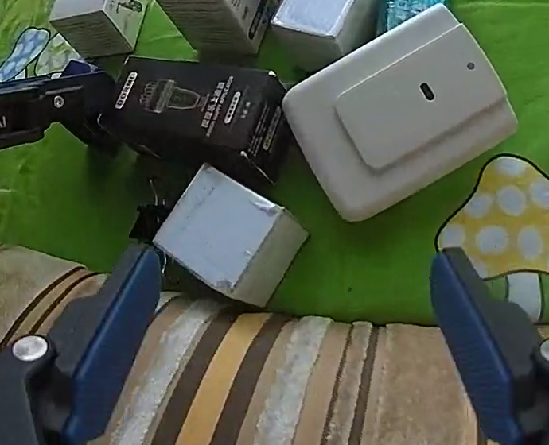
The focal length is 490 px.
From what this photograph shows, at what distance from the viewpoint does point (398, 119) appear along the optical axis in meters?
0.181

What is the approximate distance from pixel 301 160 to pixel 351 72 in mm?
51

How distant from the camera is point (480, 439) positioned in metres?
0.126

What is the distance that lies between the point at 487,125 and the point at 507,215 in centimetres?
4.0

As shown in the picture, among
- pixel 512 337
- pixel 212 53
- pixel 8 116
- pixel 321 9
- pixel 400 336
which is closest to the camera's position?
pixel 512 337

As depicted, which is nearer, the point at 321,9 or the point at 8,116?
the point at 8,116

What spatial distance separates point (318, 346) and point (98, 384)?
0.103 meters

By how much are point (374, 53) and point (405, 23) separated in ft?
0.064

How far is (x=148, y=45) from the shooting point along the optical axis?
10.82 inches

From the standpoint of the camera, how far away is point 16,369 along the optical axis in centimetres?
7.4

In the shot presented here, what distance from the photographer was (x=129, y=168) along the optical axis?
0.253m

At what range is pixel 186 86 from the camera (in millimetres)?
208

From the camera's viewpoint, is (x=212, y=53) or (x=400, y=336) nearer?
(x=400, y=336)

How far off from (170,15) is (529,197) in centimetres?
19.1

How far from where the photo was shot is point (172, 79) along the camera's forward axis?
0.212 m

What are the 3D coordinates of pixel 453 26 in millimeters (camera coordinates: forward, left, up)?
(176, -72, 77)

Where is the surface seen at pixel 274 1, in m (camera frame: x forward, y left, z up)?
(0.247, 0.000, 0.119)

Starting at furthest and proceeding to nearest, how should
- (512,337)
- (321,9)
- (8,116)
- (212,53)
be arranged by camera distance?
(212,53), (321,9), (8,116), (512,337)

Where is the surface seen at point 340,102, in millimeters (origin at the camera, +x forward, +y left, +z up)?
(186, -26, 47)

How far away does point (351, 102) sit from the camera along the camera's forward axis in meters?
0.185

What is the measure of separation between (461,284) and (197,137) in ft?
0.428

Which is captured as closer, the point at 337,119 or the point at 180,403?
the point at 180,403

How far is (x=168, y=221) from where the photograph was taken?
0.199 metres
